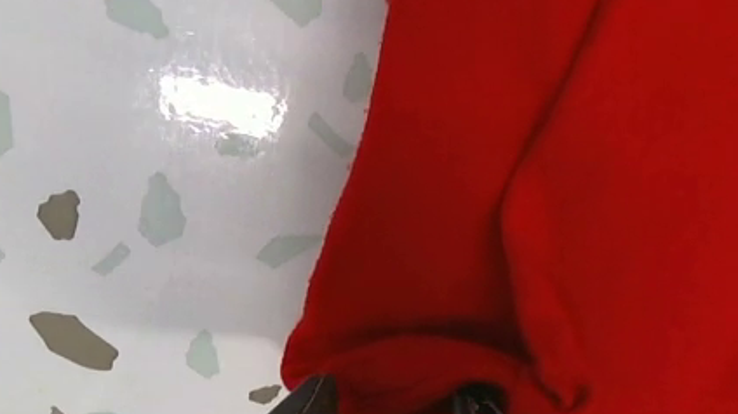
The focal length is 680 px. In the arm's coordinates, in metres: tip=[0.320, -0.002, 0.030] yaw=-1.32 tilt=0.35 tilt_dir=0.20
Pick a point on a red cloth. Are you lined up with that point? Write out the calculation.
Red cloth: pixel (660, 193)
Going straight down, the gripper lands at: (393, 375)
Offset right in the picture ≈ 0.055 m
Offset up in the picture ≈ 0.042 m
Picture right, in the arm's axes = (cos(yaw), sin(yaw)) = (cos(-1.32), sin(-1.32)) = (0.248, -0.969)
Picture up, in the arm's axes = (-sin(yaw), cos(yaw)) = (0.969, 0.248)
Move = offset right × picture right + offset up × picture up = 0.055 × (0.248, -0.969) + 0.042 × (0.969, 0.248) = (0.054, -0.043) m
Target = tip + move = (0.320, -0.002) + (0.054, -0.043) = (0.374, -0.045) m
Length of the move = √(0.054² + (-0.043)²) = 0.069 m
Lined up (within 0.02 m)? 0.069 ≥ 0.02, so no
